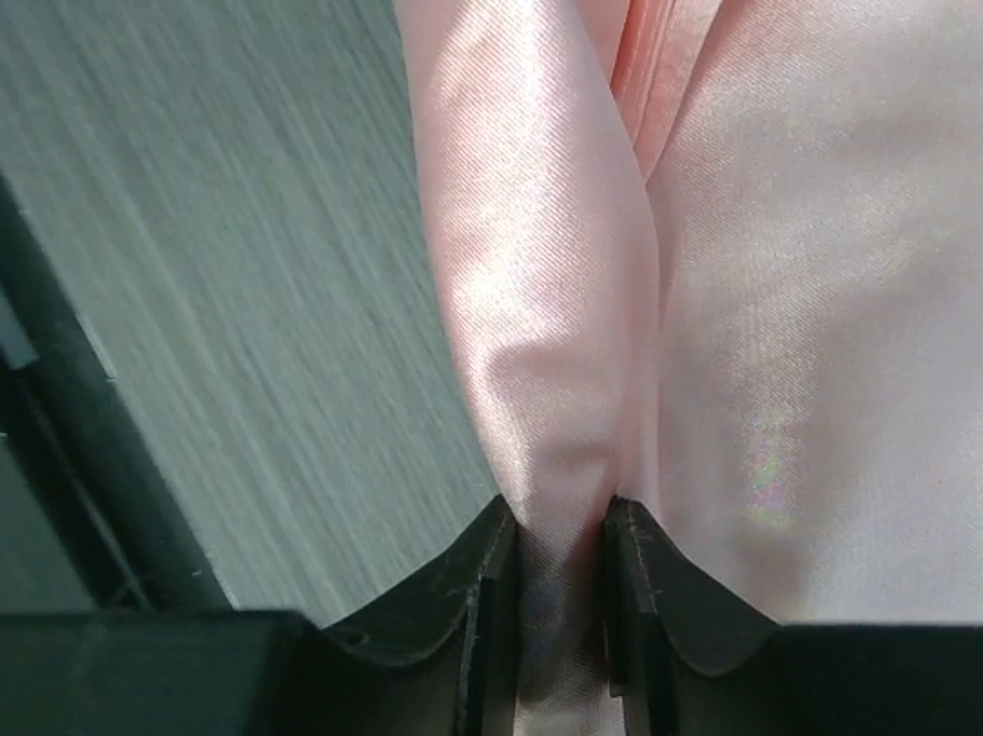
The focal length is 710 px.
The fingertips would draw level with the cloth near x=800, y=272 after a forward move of 0.028 meters.
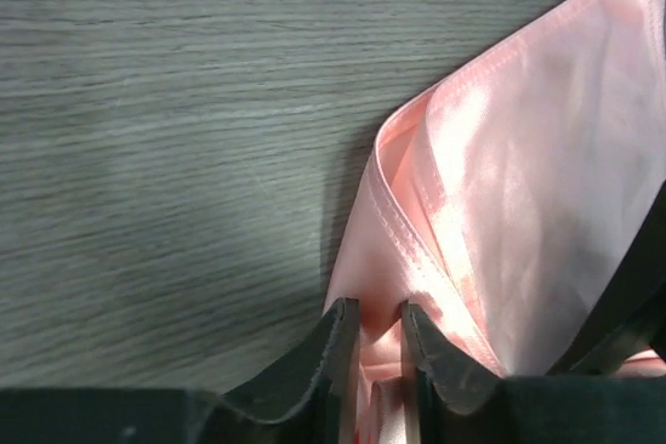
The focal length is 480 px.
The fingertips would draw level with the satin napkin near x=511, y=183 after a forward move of 0.060 meters.
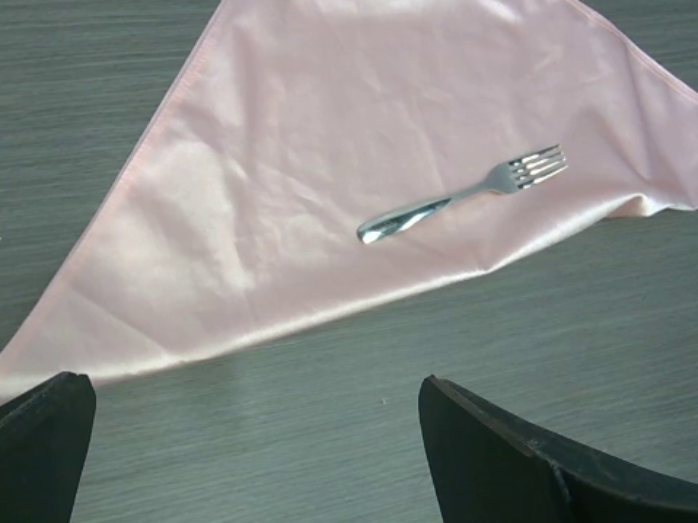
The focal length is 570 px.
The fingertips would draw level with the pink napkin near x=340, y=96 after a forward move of 0.288 meters.
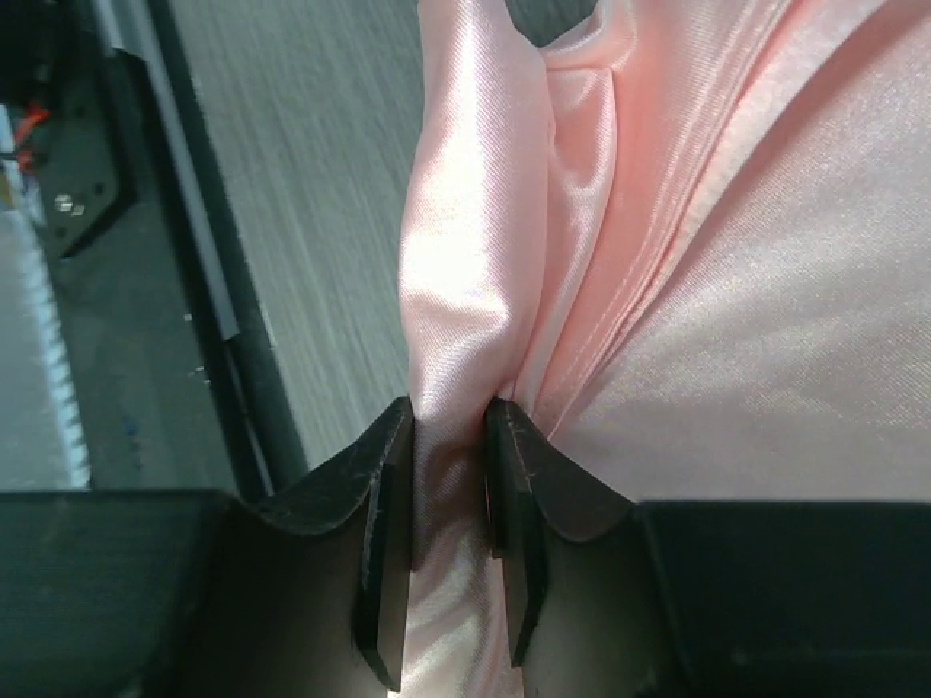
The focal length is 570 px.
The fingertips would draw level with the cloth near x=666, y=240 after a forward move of 0.016 meters.
